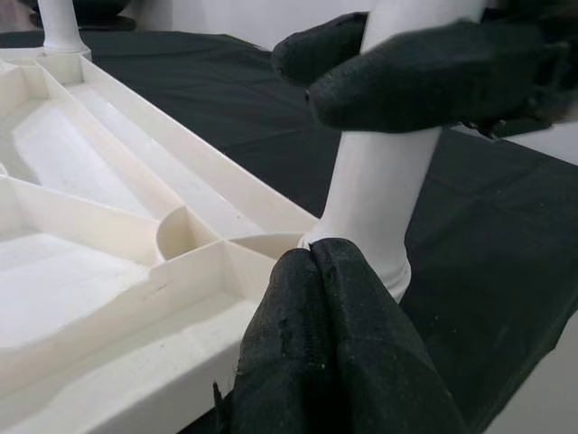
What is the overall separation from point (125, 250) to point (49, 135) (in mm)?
193

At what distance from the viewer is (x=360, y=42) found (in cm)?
15.6

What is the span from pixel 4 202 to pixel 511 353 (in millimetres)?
294

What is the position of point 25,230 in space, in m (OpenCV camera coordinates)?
(-0.149, 0.007, 0.205)

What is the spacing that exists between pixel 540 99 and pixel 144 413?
0.171 m

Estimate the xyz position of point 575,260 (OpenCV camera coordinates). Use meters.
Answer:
(0.233, 0.035, 0.294)

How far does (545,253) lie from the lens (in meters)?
0.295

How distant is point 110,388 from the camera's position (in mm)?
131

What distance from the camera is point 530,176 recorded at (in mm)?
426

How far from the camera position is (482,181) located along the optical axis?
15.56 inches

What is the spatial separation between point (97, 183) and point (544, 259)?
1.142 feet

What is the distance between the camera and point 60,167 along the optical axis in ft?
0.912

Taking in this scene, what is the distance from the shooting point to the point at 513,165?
1.471 feet

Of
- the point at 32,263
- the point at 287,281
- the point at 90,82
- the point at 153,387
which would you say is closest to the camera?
the point at 287,281

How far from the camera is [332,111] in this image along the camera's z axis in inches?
3.73

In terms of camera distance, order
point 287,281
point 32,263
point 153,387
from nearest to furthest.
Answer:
point 287,281 → point 153,387 → point 32,263

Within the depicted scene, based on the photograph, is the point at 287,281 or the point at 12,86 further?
the point at 12,86

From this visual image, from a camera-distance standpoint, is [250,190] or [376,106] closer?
[376,106]

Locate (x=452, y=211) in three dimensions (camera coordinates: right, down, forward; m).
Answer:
(0.146, -0.006, 0.329)

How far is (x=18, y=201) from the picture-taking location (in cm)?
20.2

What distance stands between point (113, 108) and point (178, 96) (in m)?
0.142

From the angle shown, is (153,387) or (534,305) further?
(534,305)

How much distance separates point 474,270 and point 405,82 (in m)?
0.208
